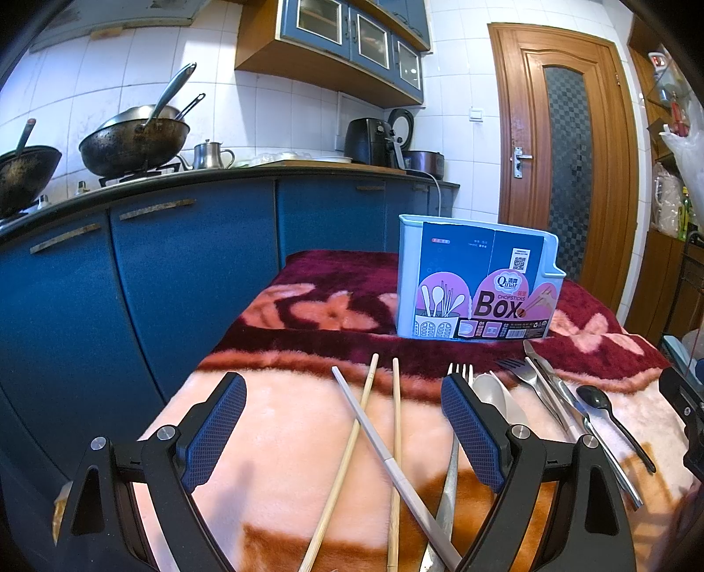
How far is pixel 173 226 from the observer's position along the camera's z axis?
426mm

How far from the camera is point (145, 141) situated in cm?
39.9

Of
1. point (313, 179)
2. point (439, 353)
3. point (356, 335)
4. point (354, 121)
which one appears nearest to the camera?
point (439, 353)

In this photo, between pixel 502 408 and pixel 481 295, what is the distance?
0.111m

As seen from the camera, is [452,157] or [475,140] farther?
[452,157]

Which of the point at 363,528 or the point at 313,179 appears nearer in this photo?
the point at 363,528

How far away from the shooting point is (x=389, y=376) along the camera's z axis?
0.204 m

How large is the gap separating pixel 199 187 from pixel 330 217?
1.270ft

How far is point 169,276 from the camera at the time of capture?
1.464 feet

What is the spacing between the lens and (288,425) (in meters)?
0.162

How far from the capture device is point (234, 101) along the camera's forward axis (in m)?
0.823

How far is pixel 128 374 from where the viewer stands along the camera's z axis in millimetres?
408

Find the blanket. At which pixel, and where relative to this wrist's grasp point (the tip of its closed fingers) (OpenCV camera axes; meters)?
(273, 423), offset (-0.048, 0.046, 0.033)

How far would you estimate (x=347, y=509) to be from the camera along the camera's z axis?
0.357 feet

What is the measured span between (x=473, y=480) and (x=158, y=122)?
74.2 cm

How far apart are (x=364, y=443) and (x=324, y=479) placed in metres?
0.035

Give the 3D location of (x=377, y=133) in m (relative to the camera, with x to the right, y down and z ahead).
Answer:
(0.144, -0.773, 1.074)

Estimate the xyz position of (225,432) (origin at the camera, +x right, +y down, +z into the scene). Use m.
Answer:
(-0.045, 0.049, 0.086)
